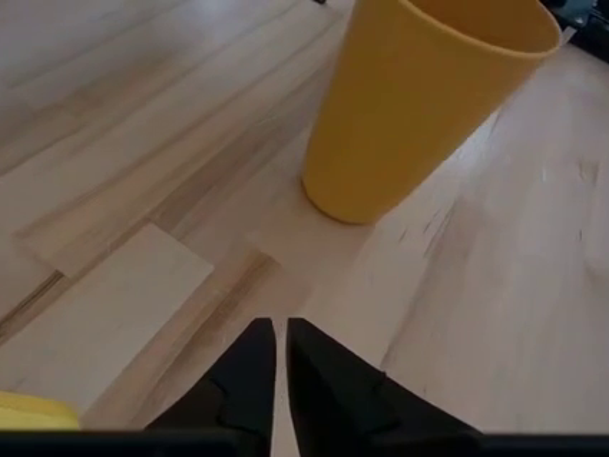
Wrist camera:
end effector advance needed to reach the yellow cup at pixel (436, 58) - 10 centimeters
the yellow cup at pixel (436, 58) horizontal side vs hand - right
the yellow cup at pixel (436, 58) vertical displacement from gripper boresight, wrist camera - 7 centimeters up
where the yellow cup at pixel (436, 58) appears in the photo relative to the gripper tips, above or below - above
